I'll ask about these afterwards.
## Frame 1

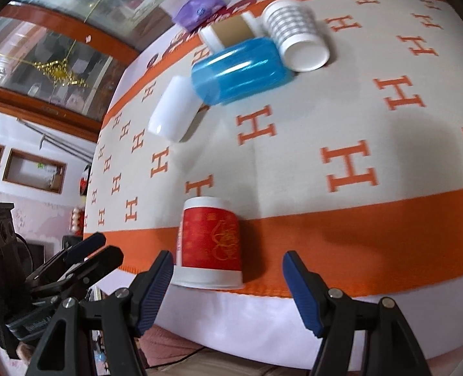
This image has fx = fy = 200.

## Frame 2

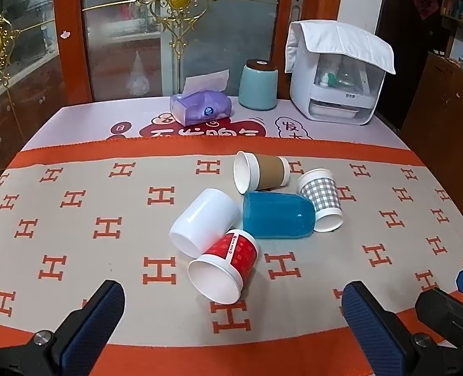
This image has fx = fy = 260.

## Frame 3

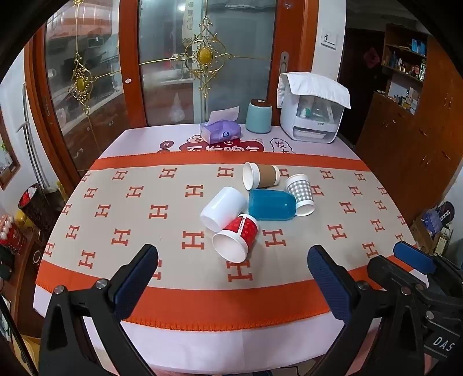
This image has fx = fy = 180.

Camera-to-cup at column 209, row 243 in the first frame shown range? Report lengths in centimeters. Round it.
15 cm.
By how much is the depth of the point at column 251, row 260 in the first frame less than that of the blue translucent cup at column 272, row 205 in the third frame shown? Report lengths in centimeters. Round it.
19 cm.
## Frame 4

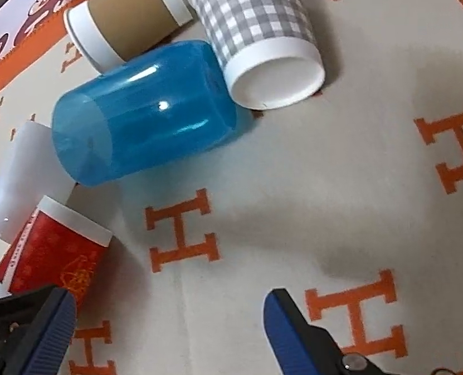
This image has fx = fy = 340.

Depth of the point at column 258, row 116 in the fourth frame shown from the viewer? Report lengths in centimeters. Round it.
20 cm.
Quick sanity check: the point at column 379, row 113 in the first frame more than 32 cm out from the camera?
No.
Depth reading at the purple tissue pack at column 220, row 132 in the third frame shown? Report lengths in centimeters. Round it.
62 cm.
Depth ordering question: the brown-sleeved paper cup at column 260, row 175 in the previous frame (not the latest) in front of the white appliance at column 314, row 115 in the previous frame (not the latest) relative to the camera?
Yes.
